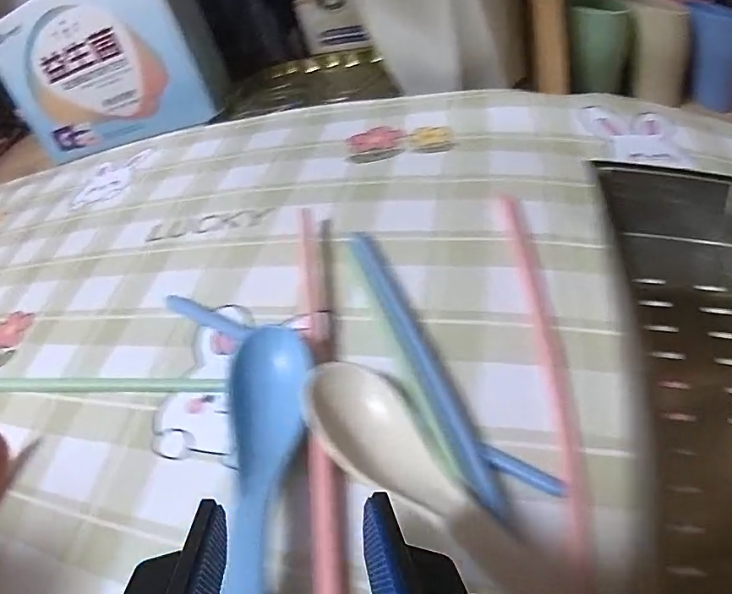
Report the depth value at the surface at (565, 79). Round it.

0.38 meters.

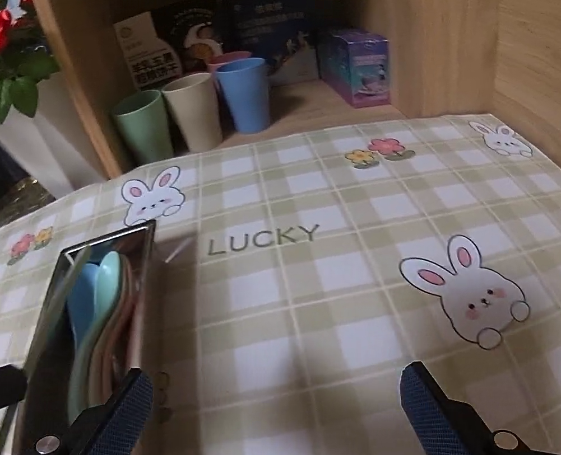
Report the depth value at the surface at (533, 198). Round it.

0.28 meters.

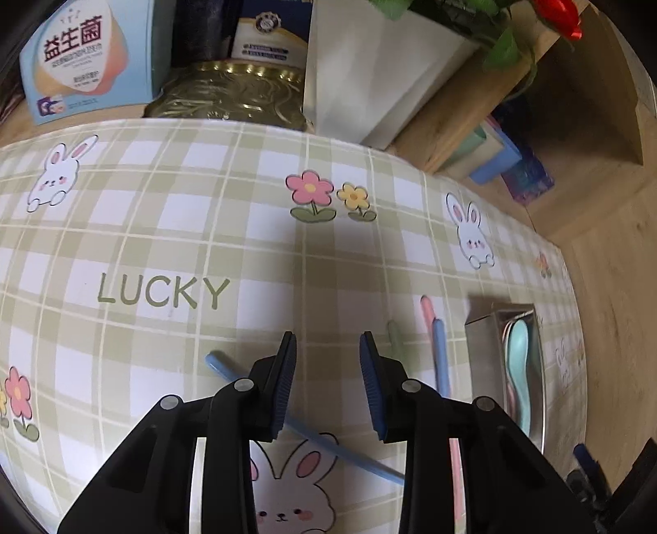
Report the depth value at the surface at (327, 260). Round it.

0.18 meters.

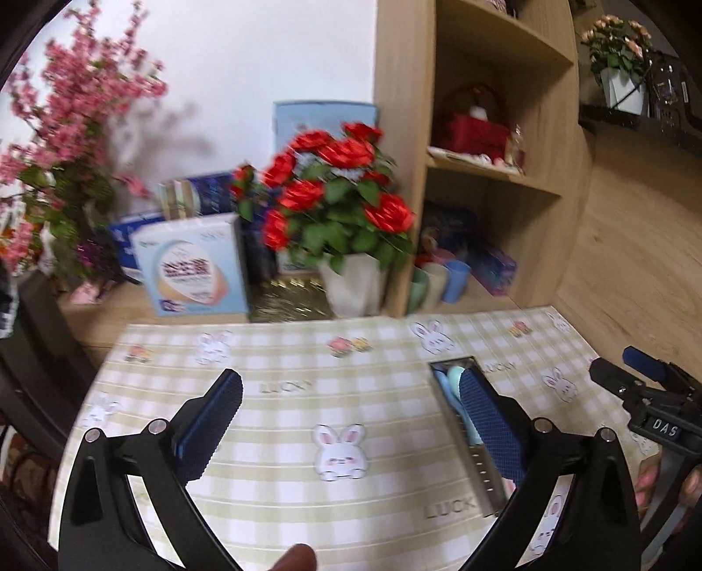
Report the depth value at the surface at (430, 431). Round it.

0.36 meters.

